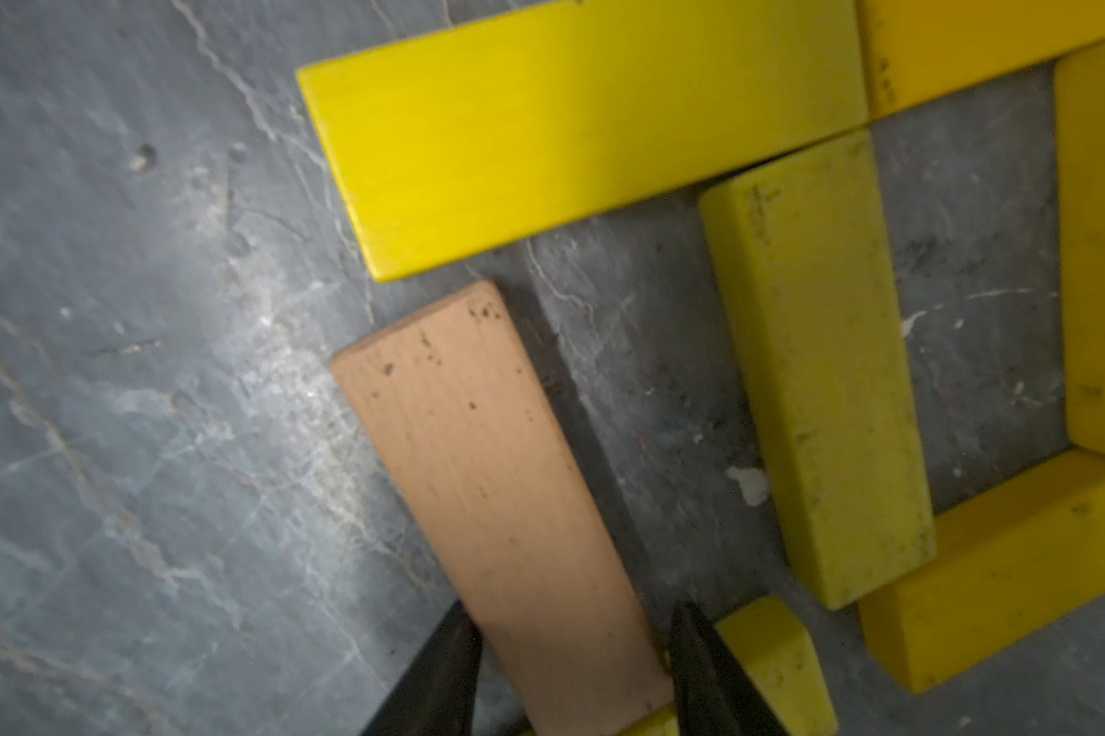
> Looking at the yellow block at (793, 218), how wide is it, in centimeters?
Around 3.0 centimeters across.
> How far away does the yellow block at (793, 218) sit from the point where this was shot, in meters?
It's roughly 0.077 meters from the lens.
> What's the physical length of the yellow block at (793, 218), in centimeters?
Probably 8.3 centimeters.
